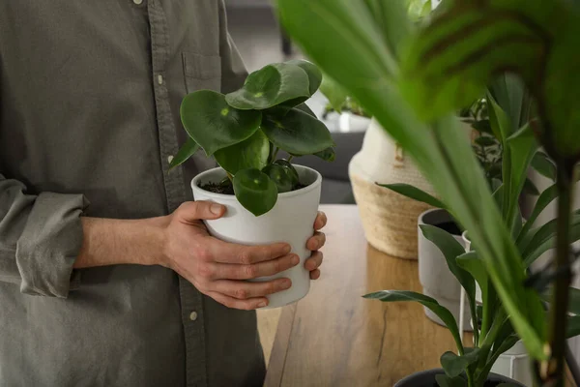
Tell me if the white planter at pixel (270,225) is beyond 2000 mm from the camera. Nope.
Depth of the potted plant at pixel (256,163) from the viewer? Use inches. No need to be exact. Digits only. 38
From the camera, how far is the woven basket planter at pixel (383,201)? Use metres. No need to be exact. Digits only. 1.45
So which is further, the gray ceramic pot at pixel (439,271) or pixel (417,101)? gray ceramic pot at pixel (439,271)
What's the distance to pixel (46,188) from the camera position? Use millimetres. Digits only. 1208
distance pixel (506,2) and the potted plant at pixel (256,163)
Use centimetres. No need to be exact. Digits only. 45
